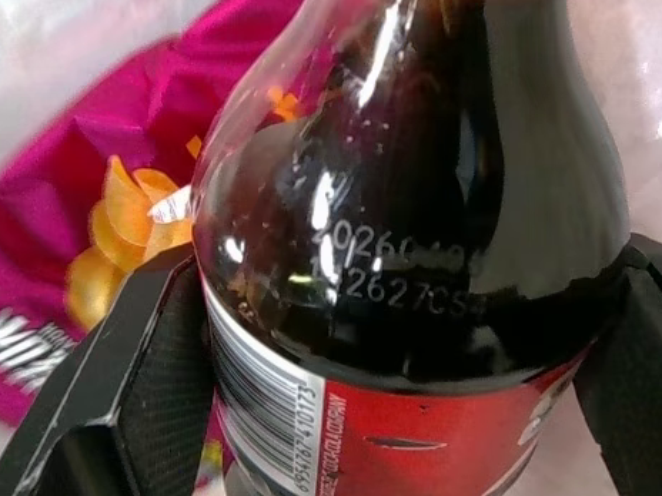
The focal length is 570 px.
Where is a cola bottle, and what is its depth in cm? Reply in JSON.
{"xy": [421, 69], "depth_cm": 6.1}
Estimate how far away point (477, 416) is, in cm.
6.6
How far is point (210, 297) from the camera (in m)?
0.071
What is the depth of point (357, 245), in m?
0.061
